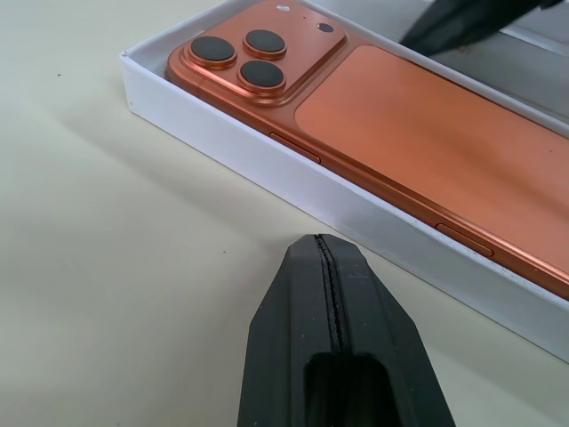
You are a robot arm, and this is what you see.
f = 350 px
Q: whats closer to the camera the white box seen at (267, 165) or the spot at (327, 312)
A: The spot at (327, 312) is nearer.
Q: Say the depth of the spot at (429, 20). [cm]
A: Maybe 16.3 centimetres.
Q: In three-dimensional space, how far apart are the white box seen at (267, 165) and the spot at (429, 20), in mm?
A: Just about 120 millimetres.
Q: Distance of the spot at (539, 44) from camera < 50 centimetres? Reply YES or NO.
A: YES
